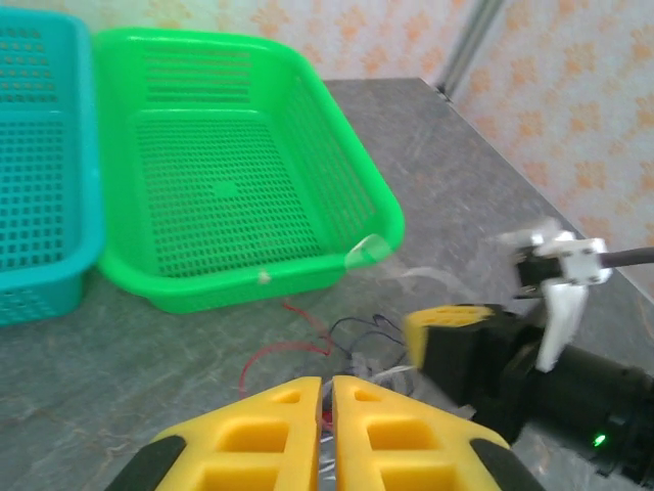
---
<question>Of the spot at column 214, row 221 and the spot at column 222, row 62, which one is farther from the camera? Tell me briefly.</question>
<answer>the spot at column 222, row 62</answer>
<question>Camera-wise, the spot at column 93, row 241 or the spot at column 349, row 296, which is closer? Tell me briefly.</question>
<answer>The spot at column 93, row 241.</answer>
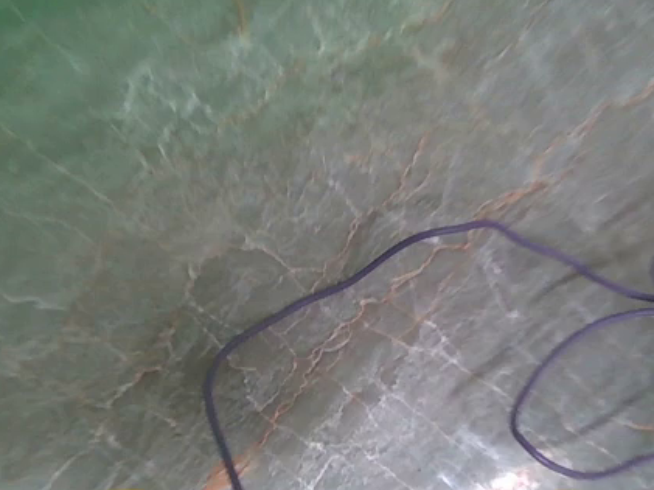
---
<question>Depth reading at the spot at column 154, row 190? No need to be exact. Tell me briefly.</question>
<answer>About 6in from the camera.</answer>
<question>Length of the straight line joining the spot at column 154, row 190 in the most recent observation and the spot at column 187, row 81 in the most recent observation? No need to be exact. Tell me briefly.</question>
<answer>Roughly 1in in a straight line.</answer>
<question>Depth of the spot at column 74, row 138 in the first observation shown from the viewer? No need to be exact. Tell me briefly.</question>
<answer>18in, roughly.</answer>
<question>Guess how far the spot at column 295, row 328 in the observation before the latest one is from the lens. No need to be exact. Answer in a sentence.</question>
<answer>It's 15in away.</answer>
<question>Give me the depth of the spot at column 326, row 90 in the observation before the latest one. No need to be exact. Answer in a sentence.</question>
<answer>That's 19in.</answer>
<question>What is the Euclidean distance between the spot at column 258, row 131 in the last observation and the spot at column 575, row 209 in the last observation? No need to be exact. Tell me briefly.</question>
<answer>Just about 4in.</answer>
